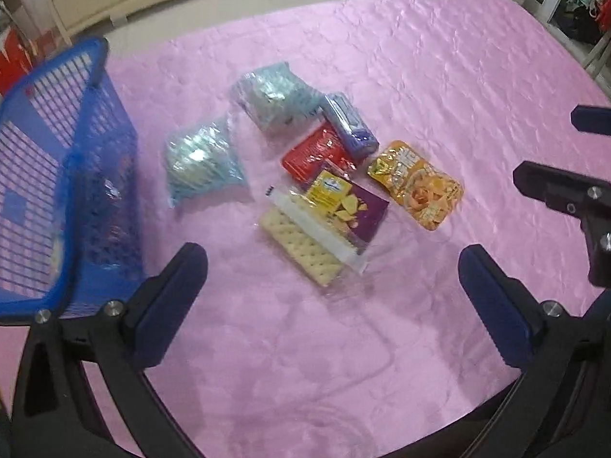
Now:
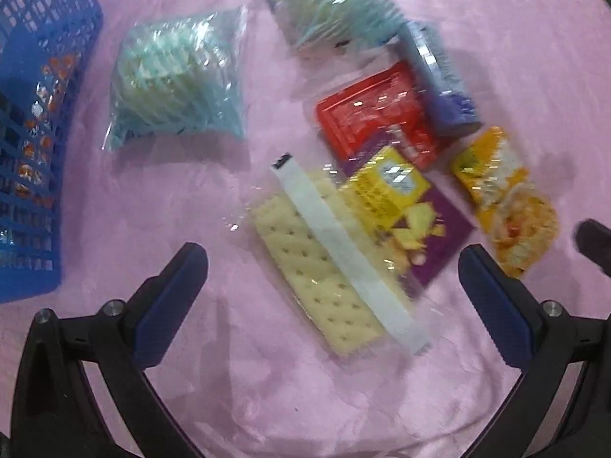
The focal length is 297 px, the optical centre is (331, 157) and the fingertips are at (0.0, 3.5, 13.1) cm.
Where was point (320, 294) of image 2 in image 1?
[303, 252]
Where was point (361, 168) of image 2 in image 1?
[312, 185]
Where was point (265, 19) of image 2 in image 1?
[243, 117]
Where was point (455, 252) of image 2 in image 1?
[382, 220]
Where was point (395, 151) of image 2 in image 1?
[329, 173]
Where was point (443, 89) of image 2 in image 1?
[349, 131]
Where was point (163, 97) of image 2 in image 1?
[201, 172]
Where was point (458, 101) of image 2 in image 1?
[358, 135]
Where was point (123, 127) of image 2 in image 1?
[178, 193]
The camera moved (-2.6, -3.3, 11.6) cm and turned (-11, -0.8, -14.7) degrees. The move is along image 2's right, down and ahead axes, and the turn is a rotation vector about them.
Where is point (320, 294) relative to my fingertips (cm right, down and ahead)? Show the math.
Match in image 1: (303, 252)
Lens distortion: small
With the camera's turn undone = (303, 252) rotated by (11, 0.8, 14.7) degrees = (293, 183)
Parallax in y = 183 − 294 = -111 px
Pixels from centre = 183 − 157 = 26 px
Depth = (focal length × move down − pixels from centre × move ahead) / parallax = (297 × (-3.3) − 26 × 11.6) / (-111) = (-980.1 − 301.6) / (-111) = -1281.7 / (-111) = 11.5 cm
Right of the camera ≈ -0.4 cm
Down from the camera ≈ 5.8 cm
From the fingertips = (right, down, depth) − fingertips = (-0.4, 5.8, 11.5) − (0.0, 3.5, 13.1) = (-0.4, 2.3, -1.6) cm
Between the fingers? no
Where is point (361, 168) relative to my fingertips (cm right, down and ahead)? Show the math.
Match in image 1: (312, 185)
Lens distortion: small
With the camera's turn undone = (312, 185) rotated by (11, 0.8, 14.7) degrees = (317, 123)
Parallax in y = 123 − 168 = -45 px
Pixels from centre = 123 − 157 = -34 px
Depth = (focal length × move down − pixels from centre × move ahead) / parallax = (297 × (-3.3) − (-34) × 11.6) / (-45) = (-980.1 − (-394.4)) / (-45) = -585.7 / (-45) = 13.0 cm
Right of the camera = (x − centre x) × depth / focal length = (361 − 331) × 13.0 / 297 = 1.3 cm
Down from the camera = (y − centre y) × depth / focal length = (168 − 157) × 13.0 / 297 = 0.5 cm
From the fingertips = (right, down, depth) − fingertips = (1.3, 0.5, 13.0) − (0.0, 3.5, 13.1) = (1.3, -3.0, -0.1) cm
Between the fingers? no
